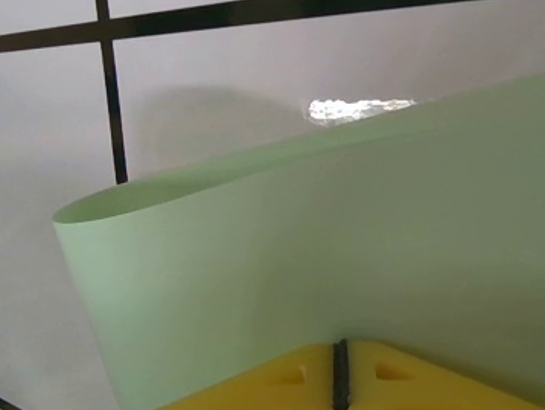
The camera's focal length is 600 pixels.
Question: What is the depth value of the point at (387, 112)? [cm]
Answer: 8 cm

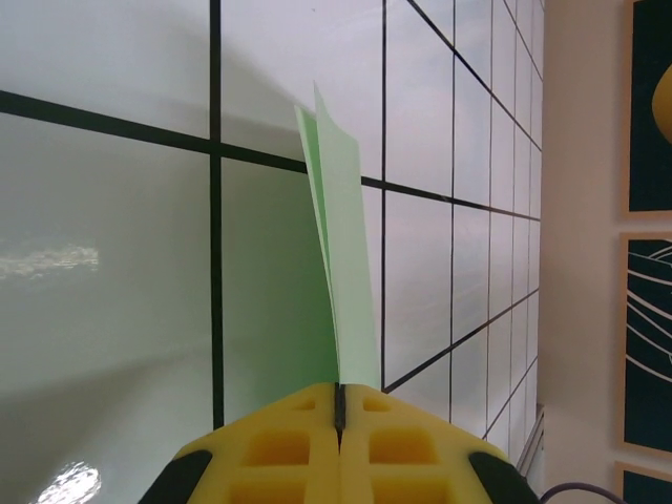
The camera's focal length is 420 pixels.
Question: What is the depth value of the point at (484, 266)? [cm]
Answer: 35 cm

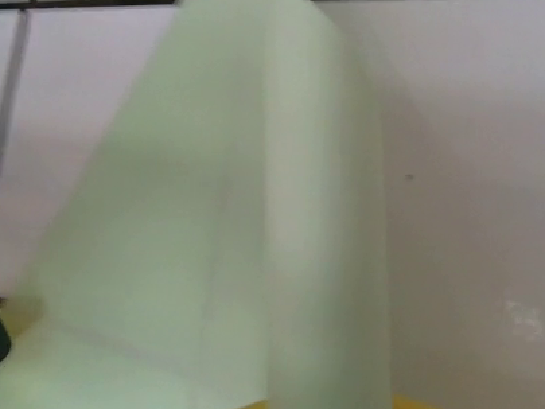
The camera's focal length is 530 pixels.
Question: What is the depth value of the point at (226, 246)? [cm]
Answer: 14 cm

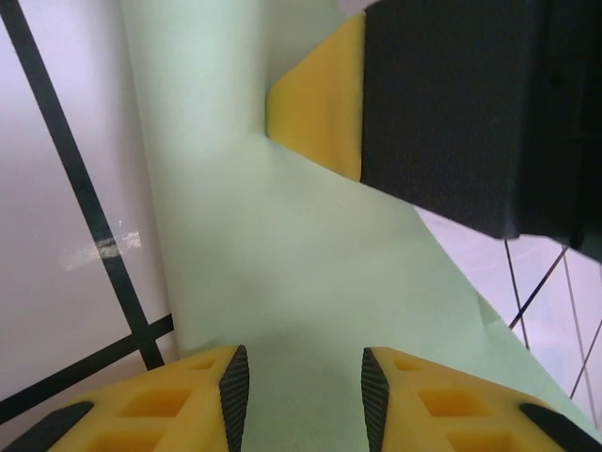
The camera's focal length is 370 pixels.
Question: What is the depth value of the point at (64, 223)? [cm]
Answer: 8 cm

